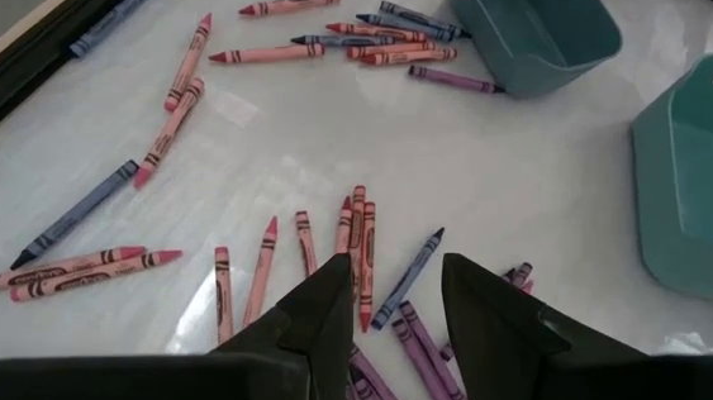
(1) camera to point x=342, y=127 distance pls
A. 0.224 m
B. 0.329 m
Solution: B.
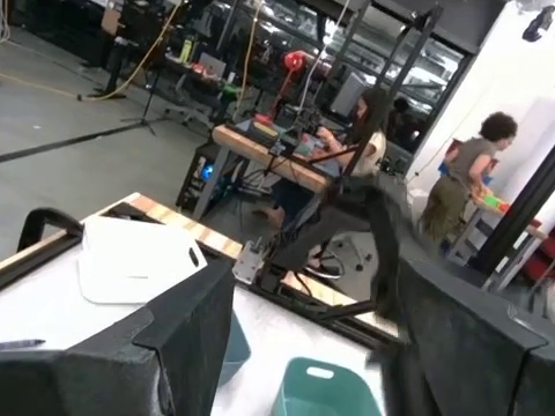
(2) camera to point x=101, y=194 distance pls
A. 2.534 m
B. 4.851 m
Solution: A.
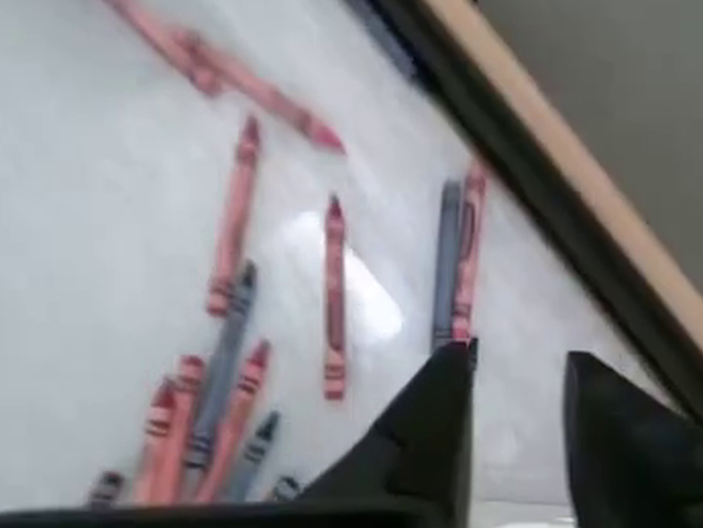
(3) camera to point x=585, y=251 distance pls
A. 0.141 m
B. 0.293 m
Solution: B.
